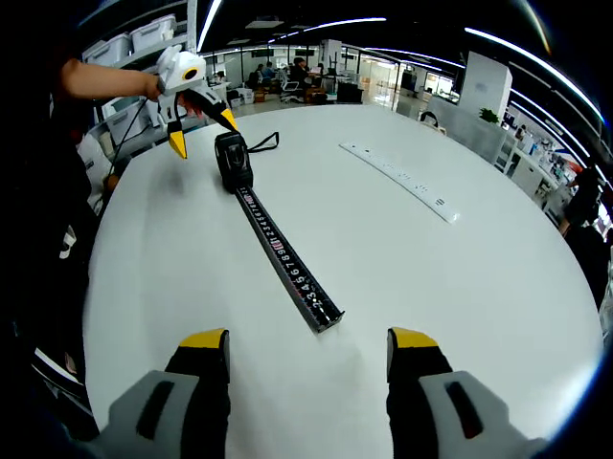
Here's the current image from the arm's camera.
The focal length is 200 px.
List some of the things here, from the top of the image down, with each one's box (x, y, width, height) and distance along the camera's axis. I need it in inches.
- office chair: [279, 69, 24, 33]; 144.0 in
- black tape measure: [216, 132, 128, 201]; 6.7 in
- white ruler: [340, 142, 120, 82]; 11.6 in

